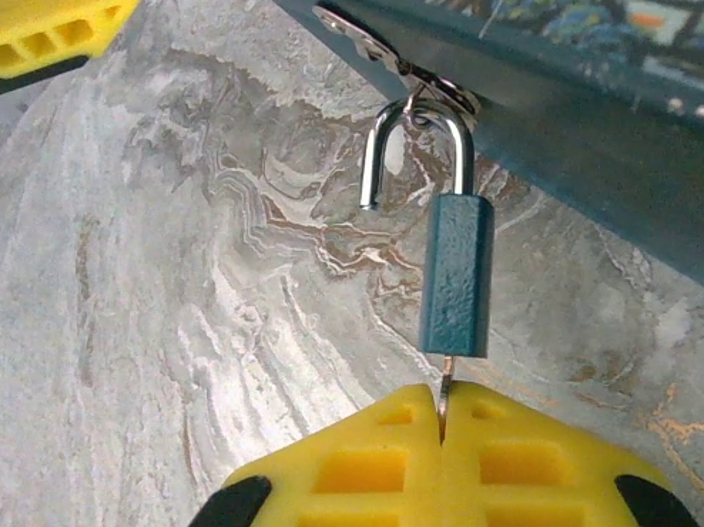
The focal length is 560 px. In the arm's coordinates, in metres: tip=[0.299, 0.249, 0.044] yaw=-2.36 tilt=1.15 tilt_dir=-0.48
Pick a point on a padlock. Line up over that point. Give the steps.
Padlock: at (458, 274)
Where the gripper would land: (520, 443)
Error right in the image ≈ 0.014 m (as if seen from straight overhead; perspective puts the point's pixel left of the landing spot)
Error up in the image ≈ 0.016 m
Image right, in the arm's axes = (cos(yaw), sin(yaw)) = (cos(-2.36), sin(-2.36)) = (-0.710, -0.704)
Image up, in the arm's axes = (-sin(yaw), cos(yaw)) = (0.704, -0.710)
Move = error right × image right + error up × image up = 0.014 × (-0.710, -0.704) + 0.016 × (0.704, -0.710) = (0.001, -0.021) m
Target = tip + move = (0.299, 0.249) + (0.001, -0.021) = (0.300, 0.228) m
Length of the move = √(0.001² + (-0.021)²) = 0.021 m
Lined up already (within 0.02 m)? 0.021 ≥ 0.02, so no
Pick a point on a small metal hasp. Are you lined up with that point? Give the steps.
Small metal hasp: at (361, 30)
Where the gripper would land: (520, 443)
Error right in the image ≈ 0.008 m (as if seen from straight overhead; perspective puts the point's pixel left of the landing spot)
Error up in the image ≈ 0.055 m
Image right, in the arm's axes = (cos(yaw), sin(yaw)) = (cos(-2.36), sin(-2.36)) = (-0.710, -0.704)
Image up, in the arm's axes = (-sin(yaw), cos(yaw)) = (0.704, -0.710)
Move = error right × image right + error up × image up = 0.008 × (-0.710, -0.704) + 0.055 × (0.704, -0.710) = (0.033, -0.045) m
Target = tip + move = (0.299, 0.249) + (0.033, -0.045) = (0.332, 0.204) m
Length of the move = √(0.033² + (-0.045)²) = 0.056 m
Lined up (within 0.02 m)? 0.056 ≥ 0.02, so no
